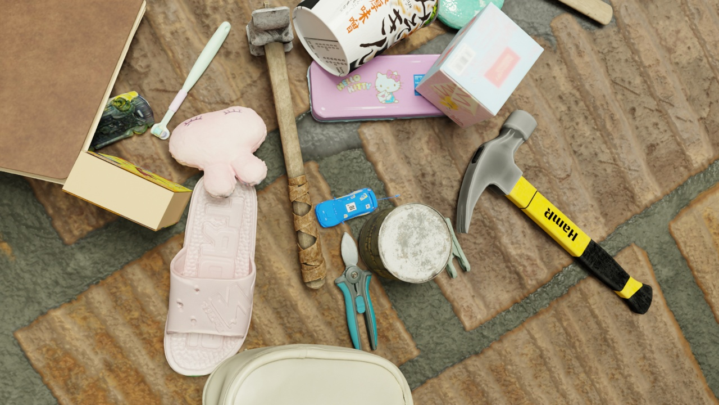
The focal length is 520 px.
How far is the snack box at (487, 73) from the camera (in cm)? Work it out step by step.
Opposite edges: (515, 23), (445, 114)
Physical size: about 12.8 cm
Size in pixels = sqrt((515 - 445)^2 + (114 - 23)^2) = 115 px
Depth = focal length * physical size / size in pixels = 520 * 12.8 / 115 = 57.9 cm
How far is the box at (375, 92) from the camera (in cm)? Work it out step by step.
Opposite edges: (308, 68), (437, 58)
Physical size: about 15.7 cm
Size in pixels = sqrt((437 - 308)^2 + (68 - 58)^2) = 129 px
Depth = focal length * physical size / size in pixels = 520 * 15.7 / 129 = 63.3 cm
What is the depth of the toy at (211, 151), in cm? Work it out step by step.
Opposite edges: (169, 138), (265, 138)
Physical size: about 10.7 cm
Size in pixels = 265 - 169 = 96 px
Depth = focal length * physical size / size in pixels = 520 * 10.7 / 96 = 58.0 cm
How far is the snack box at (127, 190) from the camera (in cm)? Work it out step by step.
Opposite edges: (73, 166), (181, 213)
Physical size: about 12.3 cm
Size in pixels = sqrt((181 - 73)^2 + (213 - 166)^2) = 118 px
Depth = focal length * physical size / size in pixels = 520 * 12.3 / 118 = 54.2 cm
